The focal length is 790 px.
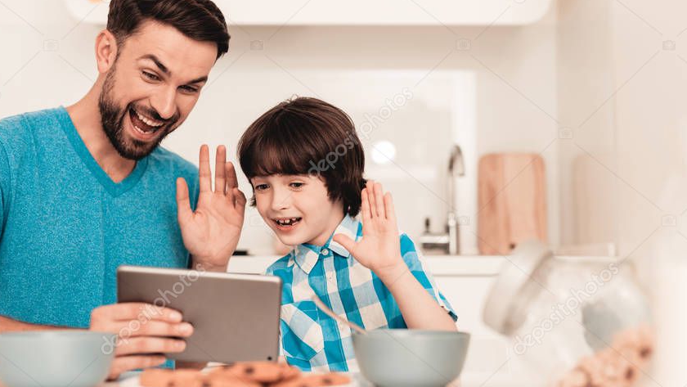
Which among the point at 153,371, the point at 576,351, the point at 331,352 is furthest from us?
the point at 331,352

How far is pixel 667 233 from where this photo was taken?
0.65 meters

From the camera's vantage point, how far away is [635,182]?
207cm

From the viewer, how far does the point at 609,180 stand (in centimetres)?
239

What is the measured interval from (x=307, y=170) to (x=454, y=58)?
146 cm

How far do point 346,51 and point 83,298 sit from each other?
5.38 ft

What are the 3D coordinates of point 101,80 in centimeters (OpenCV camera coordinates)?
(-51, -24, 164)

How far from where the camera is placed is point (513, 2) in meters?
2.55

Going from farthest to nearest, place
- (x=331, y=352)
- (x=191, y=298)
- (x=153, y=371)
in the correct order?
(x=331, y=352), (x=191, y=298), (x=153, y=371)

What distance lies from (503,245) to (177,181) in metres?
1.44

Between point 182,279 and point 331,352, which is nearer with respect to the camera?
point 182,279

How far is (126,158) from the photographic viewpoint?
5.38 ft

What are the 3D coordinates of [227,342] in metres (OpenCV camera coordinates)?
(-0.14, 0.18, 0.98)

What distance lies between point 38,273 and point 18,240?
0.08m

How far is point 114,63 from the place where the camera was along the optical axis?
1.62 m

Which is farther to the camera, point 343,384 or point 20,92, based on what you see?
point 20,92

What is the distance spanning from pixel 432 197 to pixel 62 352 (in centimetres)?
219

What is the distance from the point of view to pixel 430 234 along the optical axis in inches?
109

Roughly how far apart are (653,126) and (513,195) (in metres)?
0.92

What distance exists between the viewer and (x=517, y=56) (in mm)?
2939

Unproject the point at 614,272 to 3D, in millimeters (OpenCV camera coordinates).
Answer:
(219, 64, 648)

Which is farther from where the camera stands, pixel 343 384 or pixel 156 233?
pixel 156 233

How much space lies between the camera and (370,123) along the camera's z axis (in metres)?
2.88
